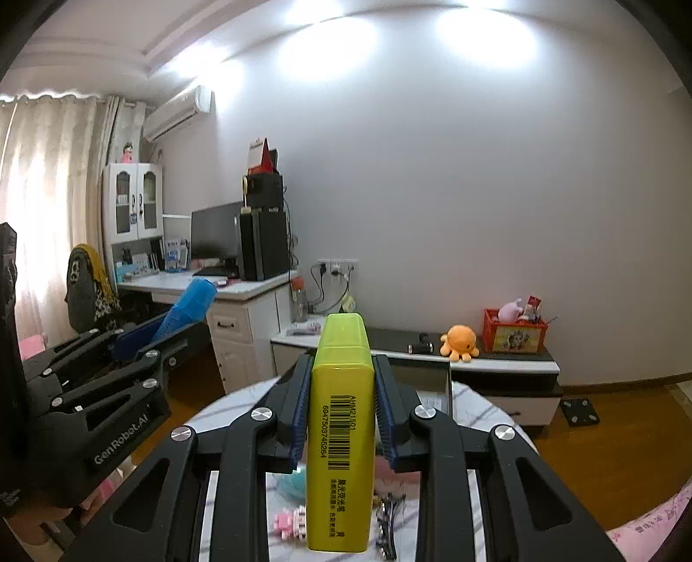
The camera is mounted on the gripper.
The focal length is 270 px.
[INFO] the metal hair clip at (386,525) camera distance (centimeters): 20
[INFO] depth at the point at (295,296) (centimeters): 152
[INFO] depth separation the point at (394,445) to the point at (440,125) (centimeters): 115
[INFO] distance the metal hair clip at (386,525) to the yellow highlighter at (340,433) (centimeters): 24
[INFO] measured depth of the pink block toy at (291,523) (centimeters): 19
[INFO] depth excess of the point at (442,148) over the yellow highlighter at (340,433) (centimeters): 116
